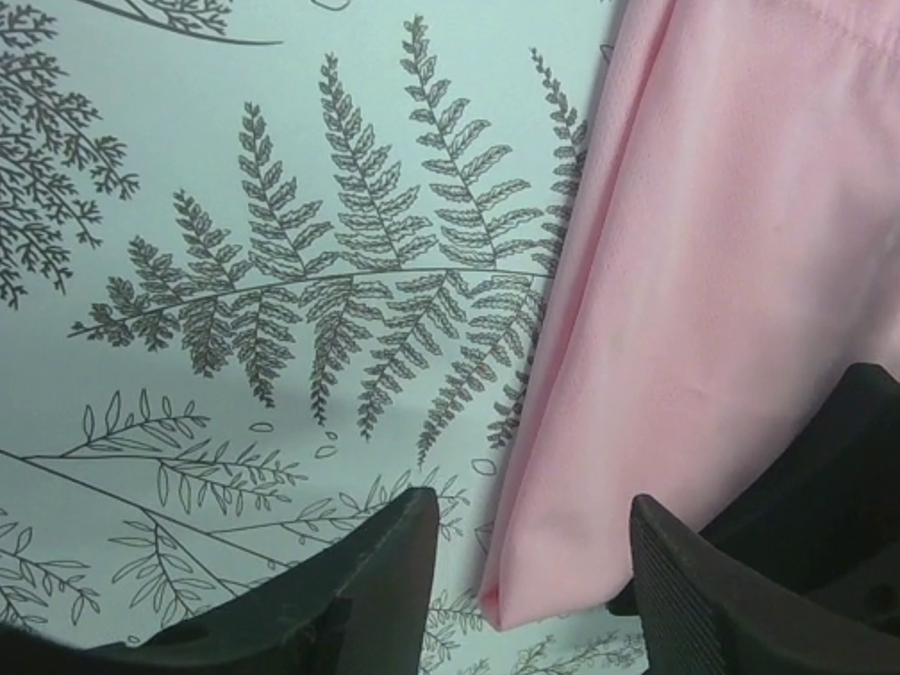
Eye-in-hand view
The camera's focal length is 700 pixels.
Operator: Do you know how far the fingertips are from the pink cloth seen at (791, 140)?
Robot: About 14.0 centimeters from the pink cloth seen at (791, 140).
